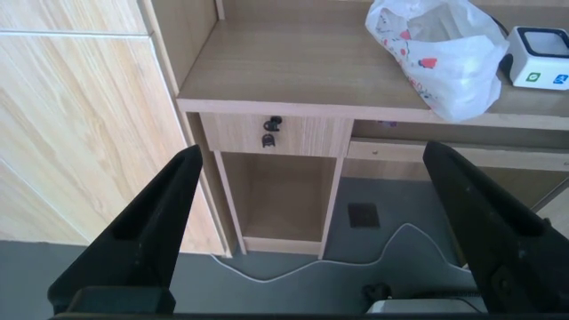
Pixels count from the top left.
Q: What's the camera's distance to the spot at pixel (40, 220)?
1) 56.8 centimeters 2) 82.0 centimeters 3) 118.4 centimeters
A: 2
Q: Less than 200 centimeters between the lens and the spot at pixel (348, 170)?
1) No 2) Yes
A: 2
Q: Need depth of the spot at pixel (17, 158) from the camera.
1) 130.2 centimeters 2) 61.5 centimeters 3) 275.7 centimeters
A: 2
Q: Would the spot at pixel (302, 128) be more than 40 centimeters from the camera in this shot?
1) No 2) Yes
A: 2
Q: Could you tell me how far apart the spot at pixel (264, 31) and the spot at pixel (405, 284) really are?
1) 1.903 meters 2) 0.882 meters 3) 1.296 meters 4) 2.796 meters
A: 2
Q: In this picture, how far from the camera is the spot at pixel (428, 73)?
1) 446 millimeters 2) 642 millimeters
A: 1
